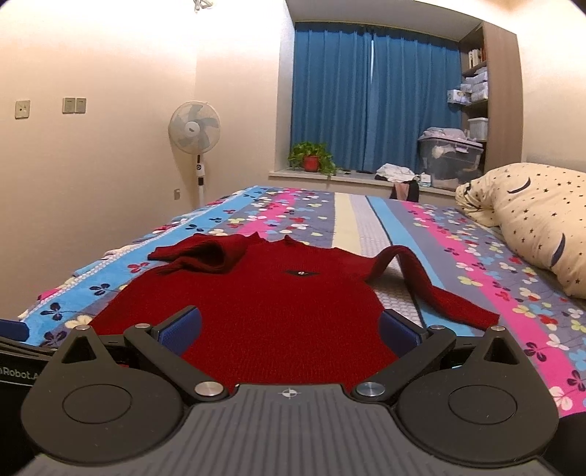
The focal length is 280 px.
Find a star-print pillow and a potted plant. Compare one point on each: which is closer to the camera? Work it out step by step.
Star-print pillow: pixel (519, 187), depth ≈ 92.6 cm
Potted plant: pixel (310, 156), depth ≈ 241.1 cm
Compare the depths: 92.6 < 241.1
Closer to the camera: star-print pillow
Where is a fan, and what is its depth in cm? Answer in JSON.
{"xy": [194, 126], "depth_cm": 194.1}
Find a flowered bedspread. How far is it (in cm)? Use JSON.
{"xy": [464, 260], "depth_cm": 81.4}
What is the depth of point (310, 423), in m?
0.047
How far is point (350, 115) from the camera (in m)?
2.608
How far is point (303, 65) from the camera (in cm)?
253.7
